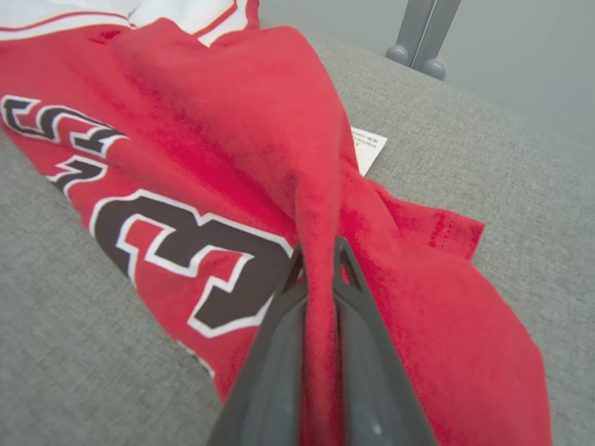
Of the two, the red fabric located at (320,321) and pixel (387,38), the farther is pixel (387,38).
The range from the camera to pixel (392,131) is 18 centimetres.
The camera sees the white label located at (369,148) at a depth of 16 centimetres.
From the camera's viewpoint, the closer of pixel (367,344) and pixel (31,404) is pixel (367,344).
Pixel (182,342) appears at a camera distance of 10 centimetres.
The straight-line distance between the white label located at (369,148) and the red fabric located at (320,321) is 11 centimetres.
